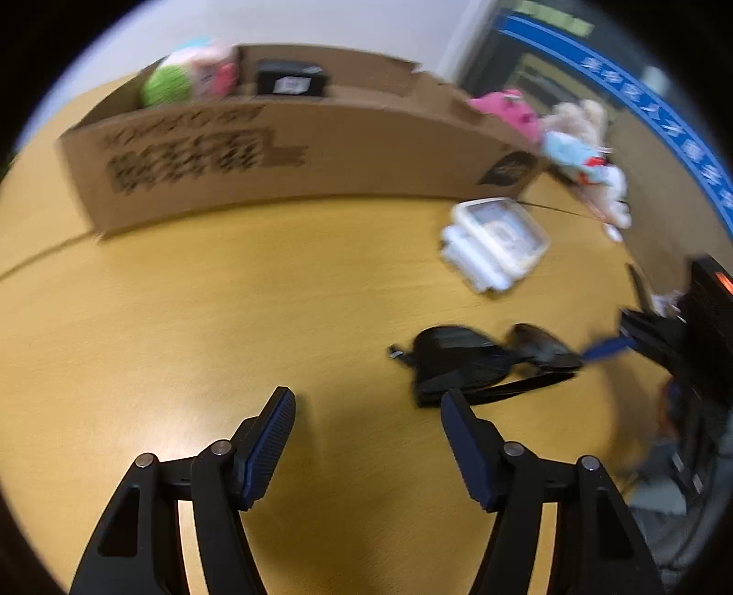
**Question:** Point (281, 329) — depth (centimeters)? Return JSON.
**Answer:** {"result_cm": 15.4}

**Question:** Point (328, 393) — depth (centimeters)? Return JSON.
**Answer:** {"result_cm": 14.4}

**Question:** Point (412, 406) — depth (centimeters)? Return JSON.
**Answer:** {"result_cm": 15.3}

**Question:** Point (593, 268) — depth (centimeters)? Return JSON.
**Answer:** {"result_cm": 32.9}

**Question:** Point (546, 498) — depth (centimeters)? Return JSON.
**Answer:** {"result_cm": 6.0}

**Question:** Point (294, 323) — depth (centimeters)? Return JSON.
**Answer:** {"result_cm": 15.7}

